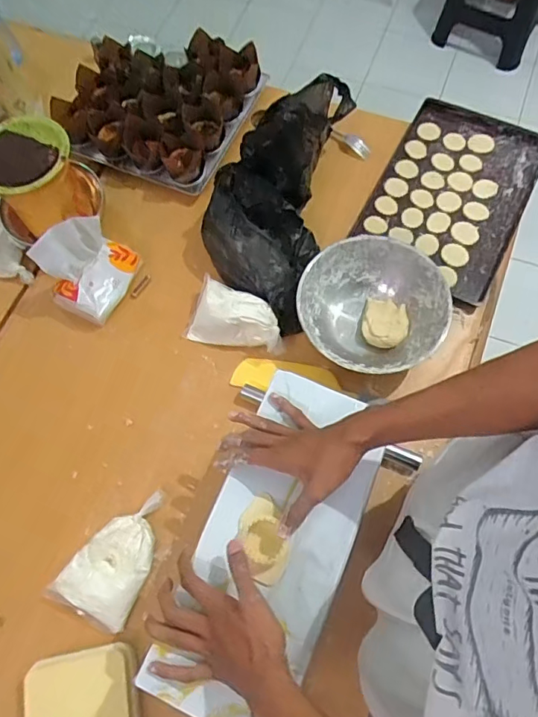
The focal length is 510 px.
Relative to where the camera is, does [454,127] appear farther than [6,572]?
Yes

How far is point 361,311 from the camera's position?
82.8cm

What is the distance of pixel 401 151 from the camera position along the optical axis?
35.91 inches

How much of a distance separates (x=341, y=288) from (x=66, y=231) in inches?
16.70

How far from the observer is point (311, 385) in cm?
62.9

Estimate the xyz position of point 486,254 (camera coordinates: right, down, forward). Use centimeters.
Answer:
(36.4, -17.3, 84.4)

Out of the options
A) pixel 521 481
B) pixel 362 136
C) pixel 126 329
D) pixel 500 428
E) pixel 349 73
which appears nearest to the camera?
pixel 521 481

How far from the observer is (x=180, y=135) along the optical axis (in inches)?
33.72

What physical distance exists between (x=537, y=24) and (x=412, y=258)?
1857 millimetres

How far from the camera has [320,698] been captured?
61.8 centimetres

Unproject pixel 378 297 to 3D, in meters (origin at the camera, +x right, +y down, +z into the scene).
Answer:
(0.177, -0.099, 0.814)

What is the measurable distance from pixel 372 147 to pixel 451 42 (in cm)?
142.1

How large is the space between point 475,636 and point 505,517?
3.39 inches

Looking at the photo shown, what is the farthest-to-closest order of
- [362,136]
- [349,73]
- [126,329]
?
[349,73] > [362,136] > [126,329]

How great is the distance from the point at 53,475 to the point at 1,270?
0.359 m

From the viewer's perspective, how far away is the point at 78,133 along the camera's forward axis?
885 millimetres

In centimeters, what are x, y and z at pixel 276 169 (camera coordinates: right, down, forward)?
(1.2, -28.8, 77.2)

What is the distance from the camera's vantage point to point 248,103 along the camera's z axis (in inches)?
36.87

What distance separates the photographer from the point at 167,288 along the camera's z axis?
835mm

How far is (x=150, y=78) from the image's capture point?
91.6 centimetres

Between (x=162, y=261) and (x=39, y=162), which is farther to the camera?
(x=162, y=261)

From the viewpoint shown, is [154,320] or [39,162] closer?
[39,162]

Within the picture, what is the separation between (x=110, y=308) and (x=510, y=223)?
2.224ft
